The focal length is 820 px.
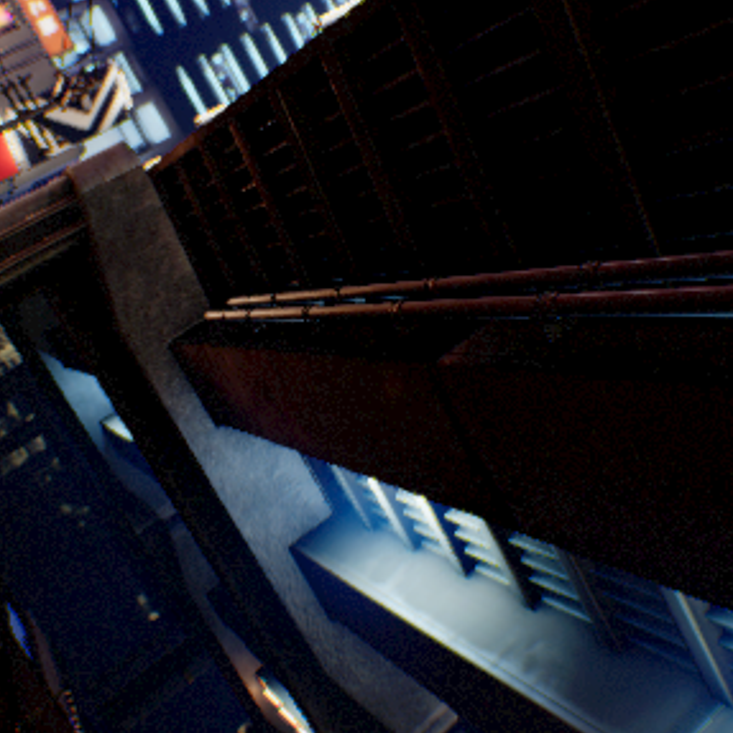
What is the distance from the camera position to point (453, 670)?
1384 cm

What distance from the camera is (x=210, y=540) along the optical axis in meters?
19.5

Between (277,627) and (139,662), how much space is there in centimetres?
6509

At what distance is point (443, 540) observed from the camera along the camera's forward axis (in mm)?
14542

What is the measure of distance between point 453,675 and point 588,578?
3769 mm

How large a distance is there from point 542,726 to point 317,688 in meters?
10.4

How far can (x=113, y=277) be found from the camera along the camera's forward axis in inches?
659

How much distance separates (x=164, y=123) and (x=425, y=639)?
5009 cm

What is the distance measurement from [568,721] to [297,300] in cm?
692

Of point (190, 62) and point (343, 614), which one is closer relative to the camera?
point (343, 614)

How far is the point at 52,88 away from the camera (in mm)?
27412

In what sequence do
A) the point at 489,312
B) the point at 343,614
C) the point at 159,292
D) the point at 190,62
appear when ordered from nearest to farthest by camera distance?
the point at 489,312 → the point at 159,292 → the point at 343,614 → the point at 190,62

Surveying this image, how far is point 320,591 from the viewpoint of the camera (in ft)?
62.9

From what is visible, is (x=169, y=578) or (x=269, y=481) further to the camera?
(x=169, y=578)

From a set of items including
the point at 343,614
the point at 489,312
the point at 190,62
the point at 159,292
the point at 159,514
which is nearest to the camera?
the point at 489,312

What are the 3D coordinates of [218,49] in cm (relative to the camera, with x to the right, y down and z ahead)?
(-1112, -2353, 5792)

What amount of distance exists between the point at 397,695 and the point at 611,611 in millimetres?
10301

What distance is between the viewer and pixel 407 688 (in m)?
20.6

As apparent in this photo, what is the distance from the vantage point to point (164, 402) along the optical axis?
57.1ft

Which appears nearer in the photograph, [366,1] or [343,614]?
[366,1]

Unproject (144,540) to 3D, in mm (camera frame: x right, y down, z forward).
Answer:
(-12389, 9355, 44864)

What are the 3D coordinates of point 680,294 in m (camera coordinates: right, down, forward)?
(2.14, -0.52, 5.82)

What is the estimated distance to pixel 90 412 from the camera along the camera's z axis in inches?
1643
